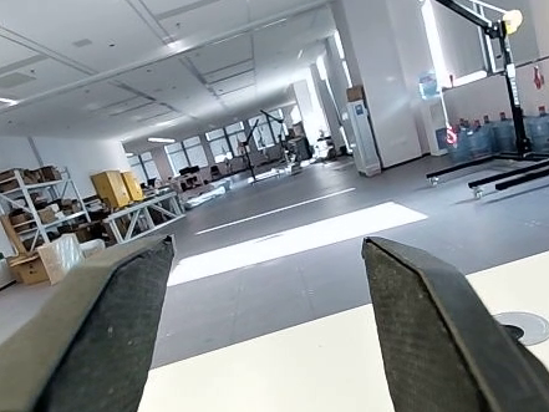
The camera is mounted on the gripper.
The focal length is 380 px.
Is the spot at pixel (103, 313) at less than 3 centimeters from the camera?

No

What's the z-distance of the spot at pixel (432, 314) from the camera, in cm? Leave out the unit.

6.3

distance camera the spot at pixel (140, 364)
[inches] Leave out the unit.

3.1

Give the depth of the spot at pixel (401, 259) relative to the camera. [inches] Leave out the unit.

3.0

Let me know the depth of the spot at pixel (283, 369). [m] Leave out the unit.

0.420

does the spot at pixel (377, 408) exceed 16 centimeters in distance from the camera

Yes

